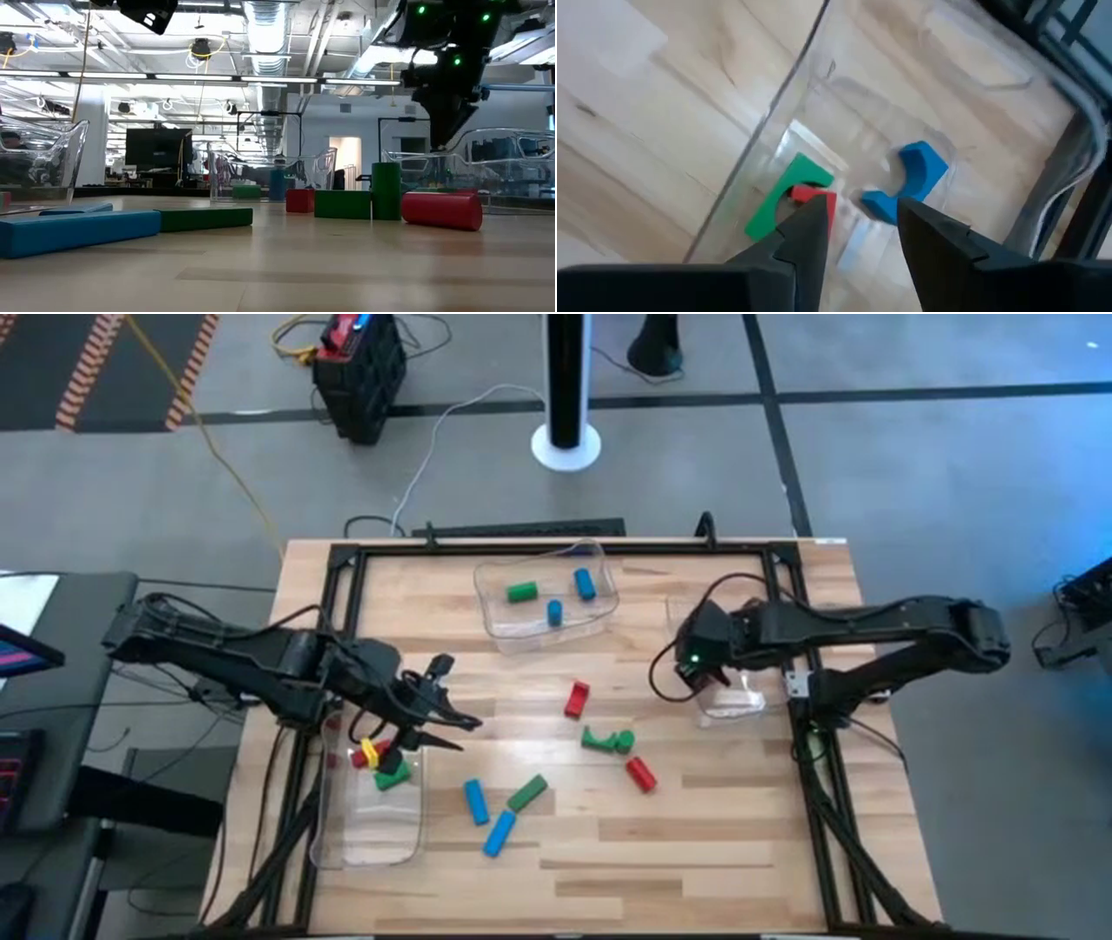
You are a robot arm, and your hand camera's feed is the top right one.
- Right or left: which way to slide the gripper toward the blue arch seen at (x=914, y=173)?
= right
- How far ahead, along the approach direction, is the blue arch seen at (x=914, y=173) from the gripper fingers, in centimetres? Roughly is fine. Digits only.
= 11
